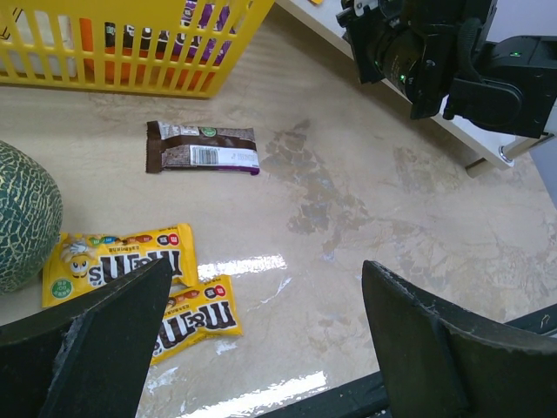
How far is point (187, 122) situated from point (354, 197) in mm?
237

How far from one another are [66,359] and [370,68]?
0.403 metres

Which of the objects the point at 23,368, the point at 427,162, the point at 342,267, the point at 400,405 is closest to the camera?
the point at 23,368

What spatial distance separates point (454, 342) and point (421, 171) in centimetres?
51.3

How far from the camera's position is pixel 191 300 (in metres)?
0.313

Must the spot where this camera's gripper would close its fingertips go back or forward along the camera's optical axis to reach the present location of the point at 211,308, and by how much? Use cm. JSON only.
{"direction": "forward", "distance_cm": 16.5}

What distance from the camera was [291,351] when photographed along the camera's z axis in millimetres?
356

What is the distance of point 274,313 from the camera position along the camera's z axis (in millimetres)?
364

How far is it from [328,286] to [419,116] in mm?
210

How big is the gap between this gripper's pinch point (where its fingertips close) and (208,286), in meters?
0.198

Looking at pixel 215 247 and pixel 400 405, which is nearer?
pixel 400 405

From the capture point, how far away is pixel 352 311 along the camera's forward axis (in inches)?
15.83

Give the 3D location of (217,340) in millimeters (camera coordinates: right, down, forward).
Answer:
(-65, 125, 331)

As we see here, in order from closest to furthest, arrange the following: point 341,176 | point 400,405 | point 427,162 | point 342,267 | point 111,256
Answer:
point 400,405 → point 111,256 → point 342,267 → point 341,176 → point 427,162

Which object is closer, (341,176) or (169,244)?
(169,244)

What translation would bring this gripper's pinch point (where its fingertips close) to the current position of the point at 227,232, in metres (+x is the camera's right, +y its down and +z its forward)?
(-0.054, -0.001, 0.226)

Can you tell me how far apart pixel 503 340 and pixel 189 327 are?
0.906 feet

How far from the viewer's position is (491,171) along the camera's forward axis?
2.036 feet

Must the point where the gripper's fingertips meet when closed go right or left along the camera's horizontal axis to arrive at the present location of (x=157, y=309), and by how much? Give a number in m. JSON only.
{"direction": "left", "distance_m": 0.041}

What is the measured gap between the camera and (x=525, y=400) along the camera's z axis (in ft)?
0.178

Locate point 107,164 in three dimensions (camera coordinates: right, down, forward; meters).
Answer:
(-0.182, -0.049, 0.347)

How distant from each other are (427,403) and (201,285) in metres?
0.273

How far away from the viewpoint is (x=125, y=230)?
0.331m

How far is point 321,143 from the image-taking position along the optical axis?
18.72 inches

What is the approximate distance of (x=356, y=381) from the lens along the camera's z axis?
1.227 ft

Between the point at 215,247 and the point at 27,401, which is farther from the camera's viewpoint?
the point at 215,247

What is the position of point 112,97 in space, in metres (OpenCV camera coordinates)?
(-0.191, -0.128, 0.374)
